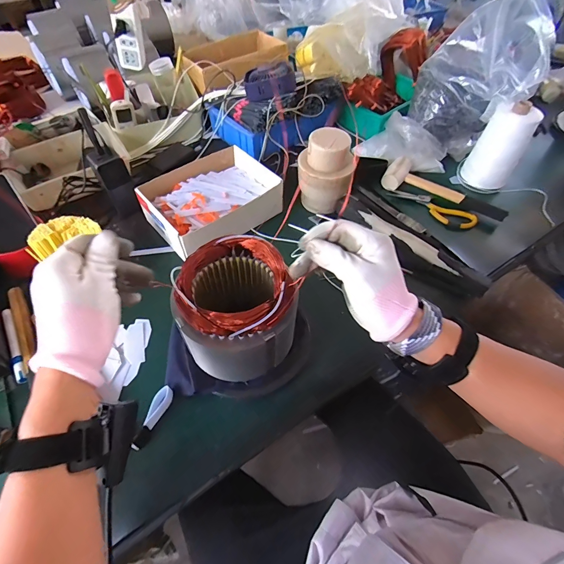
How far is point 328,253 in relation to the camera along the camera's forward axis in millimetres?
318

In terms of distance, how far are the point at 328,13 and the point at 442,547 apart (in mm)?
1262

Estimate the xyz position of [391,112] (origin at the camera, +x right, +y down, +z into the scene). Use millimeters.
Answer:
(272, -420, 813)

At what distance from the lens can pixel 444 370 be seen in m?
0.340

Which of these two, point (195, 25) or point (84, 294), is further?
point (195, 25)

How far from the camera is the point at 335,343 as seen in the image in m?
0.537

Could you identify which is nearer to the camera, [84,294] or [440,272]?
[84,294]

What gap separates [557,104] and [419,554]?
131.8 cm

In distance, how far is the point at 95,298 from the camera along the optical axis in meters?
0.273

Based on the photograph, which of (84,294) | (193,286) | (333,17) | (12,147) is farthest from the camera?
(333,17)

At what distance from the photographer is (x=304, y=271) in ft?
1.107

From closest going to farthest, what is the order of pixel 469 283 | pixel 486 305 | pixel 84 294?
pixel 84 294, pixel 469 283, pixel 486 305

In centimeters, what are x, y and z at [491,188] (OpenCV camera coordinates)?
(49.2, -22.0, 77.2)

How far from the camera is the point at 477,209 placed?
708 millimetres

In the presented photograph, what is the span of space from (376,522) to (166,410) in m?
0.322

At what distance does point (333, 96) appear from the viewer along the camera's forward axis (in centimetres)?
81.3

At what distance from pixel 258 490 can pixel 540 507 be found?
1006 millimetres

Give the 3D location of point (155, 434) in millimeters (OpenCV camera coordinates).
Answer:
(-170, 206, 436)

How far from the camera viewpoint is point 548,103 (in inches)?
42.28

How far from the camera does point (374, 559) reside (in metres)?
0.320

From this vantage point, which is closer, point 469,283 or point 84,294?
point 84,294

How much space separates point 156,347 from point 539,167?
1.230 m

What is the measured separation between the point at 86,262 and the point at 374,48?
106.6 cm
